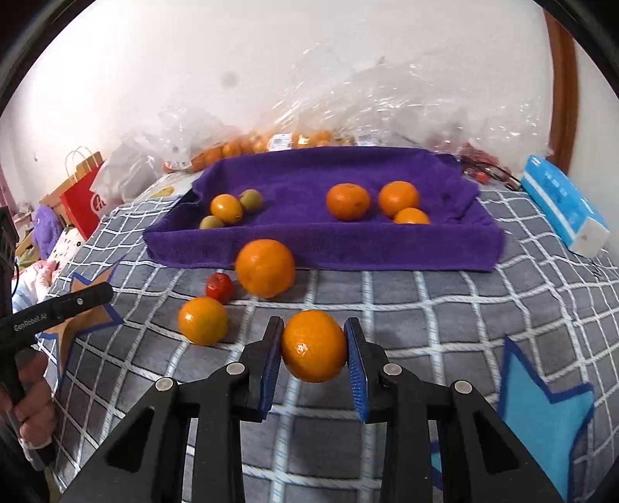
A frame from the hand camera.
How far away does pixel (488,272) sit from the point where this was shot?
Estimated at 164 mm.
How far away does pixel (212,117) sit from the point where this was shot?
Estimated at 376 mm.
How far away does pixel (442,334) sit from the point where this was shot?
Estimated at 134 mm.
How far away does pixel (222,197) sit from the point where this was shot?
Estimated at 238 mm.
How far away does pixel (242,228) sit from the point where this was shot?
Estimated at 181 mm.
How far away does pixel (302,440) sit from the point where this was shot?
Estimated at 96 mm.
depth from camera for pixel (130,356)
The depth is 134 mm.
